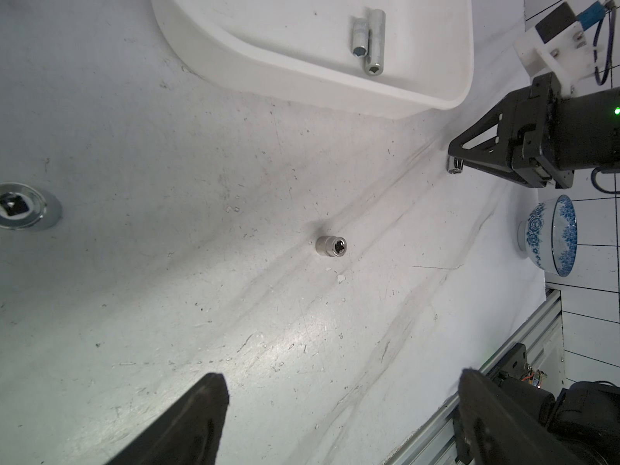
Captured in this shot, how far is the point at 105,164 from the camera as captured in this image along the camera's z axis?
0.151 metres

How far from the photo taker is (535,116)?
18.1 centimetres

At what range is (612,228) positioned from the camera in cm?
41.6

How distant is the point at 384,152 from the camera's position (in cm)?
25.4

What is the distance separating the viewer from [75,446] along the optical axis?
14.7 cm

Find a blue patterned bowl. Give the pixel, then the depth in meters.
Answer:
(549,238), 0.353 meters

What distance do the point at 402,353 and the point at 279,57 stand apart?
10.79 inches

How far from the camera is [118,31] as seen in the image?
151mm

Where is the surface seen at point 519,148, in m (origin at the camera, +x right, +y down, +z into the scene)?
(0.163, -0.061, 0.190)

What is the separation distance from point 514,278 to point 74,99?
551 millimetres

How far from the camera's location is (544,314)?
18.21 inches

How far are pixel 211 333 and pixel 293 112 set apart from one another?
161mm

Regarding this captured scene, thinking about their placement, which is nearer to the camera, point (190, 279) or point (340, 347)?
point (190, 279)

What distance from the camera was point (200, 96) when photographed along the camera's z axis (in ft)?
0.564

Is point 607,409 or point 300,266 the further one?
point 607,409

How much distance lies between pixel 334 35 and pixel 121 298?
23.6 cm

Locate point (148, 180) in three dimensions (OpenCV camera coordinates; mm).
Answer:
(-93, -28, 160)

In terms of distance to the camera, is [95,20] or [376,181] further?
[376,181]
